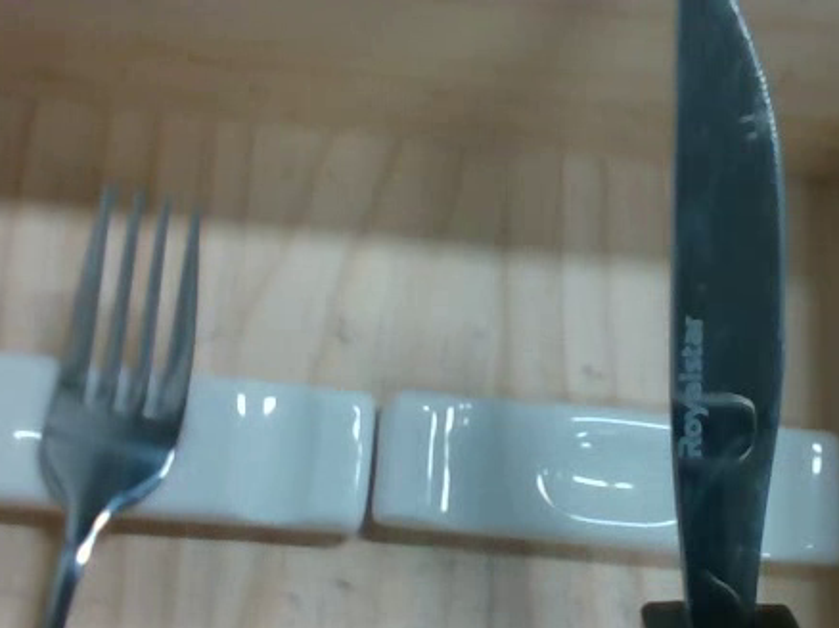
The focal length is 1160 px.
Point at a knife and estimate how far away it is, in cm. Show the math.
Position in the image: (728, 343)
Opposite edges: (673, 342), (782, 344)
Size in pixels = √((782 - 673)² + (344 - 342)²) = 109 px
Physical size ≈ 1.6 cm
Depth = focal length · physical size / size in pixels = 1160 · 1.6 / 109 = 17.0 cm
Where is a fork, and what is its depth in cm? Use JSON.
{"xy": [106, 431], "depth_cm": 25.7}
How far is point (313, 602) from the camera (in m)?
0.270
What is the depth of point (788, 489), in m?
0.285
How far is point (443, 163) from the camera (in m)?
0.300
